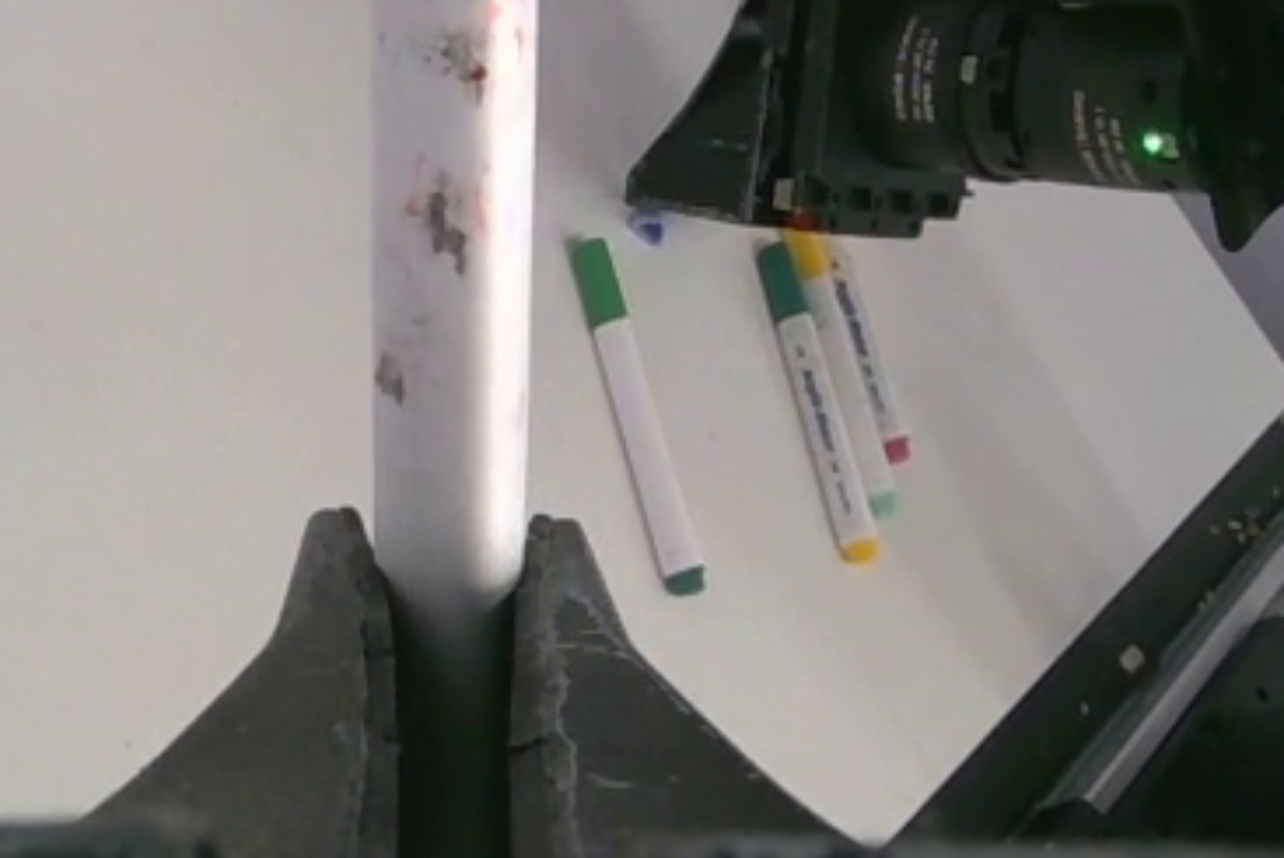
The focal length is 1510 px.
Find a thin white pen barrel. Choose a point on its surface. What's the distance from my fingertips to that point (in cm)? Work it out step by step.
Where the fingertips would meet: pixel (468, 547), depth ≈ 14.9 cm
Thin white pen barrel: pixel (449, 36), depth ≈ 10.2 cm
Forward = object depth - fingertip depth = 10.2 - 14.9 = -4.7 cm
Right of the fingertips ≈ -0.1 cm
Down from the fingertips ≈ -4.0 cm
Distance = √(forward² + right² + down²) = √((-4.7)² + (-0.1)² + (-4.0)²) = 6.2 cm
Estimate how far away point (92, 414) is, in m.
0.395
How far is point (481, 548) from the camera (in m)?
0.115
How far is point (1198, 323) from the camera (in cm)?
71.8
